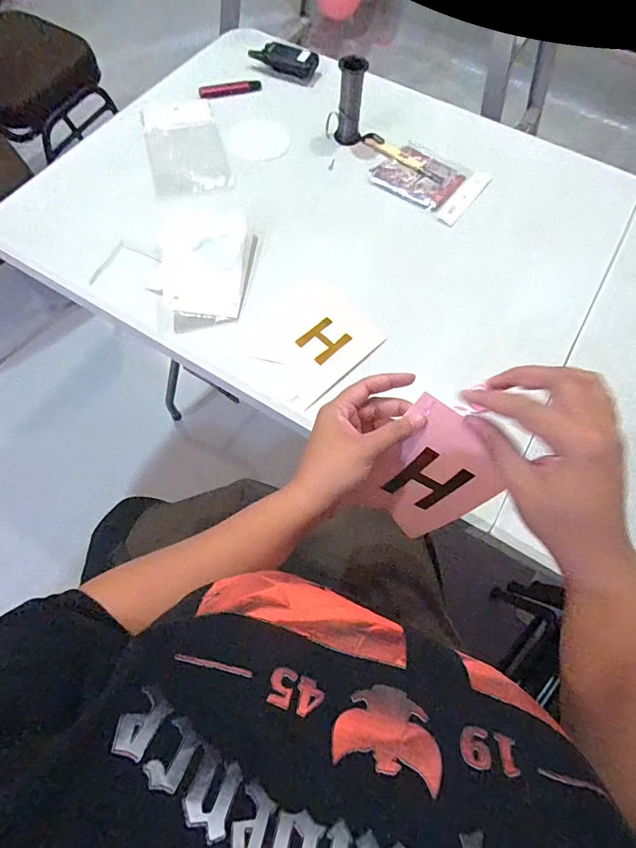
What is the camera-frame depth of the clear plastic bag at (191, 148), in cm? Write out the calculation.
Opposite edges: (179, 103), (197, 195)
Real size across the view ≈ 16.7 cm
Size in the image = √((197 − 179)² + (195 − 103)²) = 94 px
Focal length ≈ 430 px
Depth = focal length × real size / size in the image = 430 × 16.7 / 94 = 76.4 cm
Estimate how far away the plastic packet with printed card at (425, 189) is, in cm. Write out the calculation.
Opposite edges: (383, 157), (469, 206)
Real size across the view ≈ 17.5 cm
Size in the image = √((469 − 383)² + (206 − 157)²) = 99 px
Depth = focal length × real size / size in the image = 430 × 17.5 / 99 = 76.0 cm
